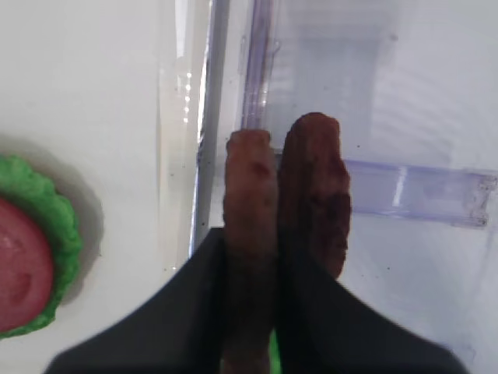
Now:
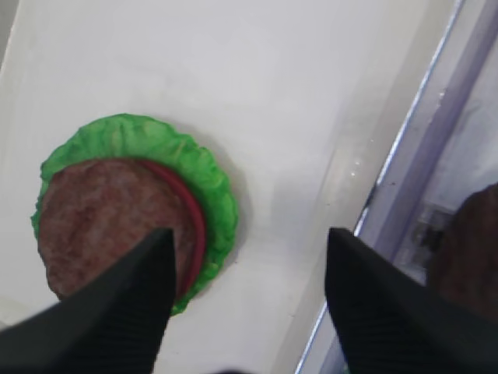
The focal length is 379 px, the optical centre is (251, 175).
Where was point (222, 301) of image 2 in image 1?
[100, 294]
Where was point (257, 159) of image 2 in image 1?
[84, 149]
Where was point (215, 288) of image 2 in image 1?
[88, 285]
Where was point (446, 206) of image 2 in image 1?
[275, 146]
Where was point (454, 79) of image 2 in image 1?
[248, 25]
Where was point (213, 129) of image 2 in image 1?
[26, 131]
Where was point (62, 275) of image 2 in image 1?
out of view
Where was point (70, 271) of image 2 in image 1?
out of view
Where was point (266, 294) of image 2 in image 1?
[140, 274]
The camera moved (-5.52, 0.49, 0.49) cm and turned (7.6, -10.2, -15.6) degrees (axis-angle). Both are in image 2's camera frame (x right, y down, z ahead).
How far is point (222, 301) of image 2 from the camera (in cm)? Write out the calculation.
Match in image 1: (100, 294)
Lens distortion: small
Without the rotation = (100, 294) rotated by (-7.6, 10.2, 15.6) degrees = (136, 306)
Shift in x = 136 − 222 = -86 px
Pixels from centre = 136 − 251 = -115 px
Depth = (focal length × move right − pixels from centre × move ahead) / shift = (379 × (-5.52) − (-115) × 0.49) / (-86) = (-2092.08 − (-56.35)) / (-86) = -2035.73 / (-86) = 23.7 cm
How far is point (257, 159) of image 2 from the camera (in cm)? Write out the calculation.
Match in image 1: (84, 149)
Lens distortion: small
Without the rotation = (84, 149) rotated by (-7.6, 10.2, 15.6) degrees = (165, 167)
Shift in x = 165 − 257 = -92 px
Pixels from centre = 165 − 251 = -86 px
Depth = (focal length × move right − pixels from centre × move ahead) / shift = (379 × (-5.52) − (-86) × 0.49) / (-92) = (-2092.08 − (-42.14)) / (-92) = -2049.94 / (-92) = 22.3 cm
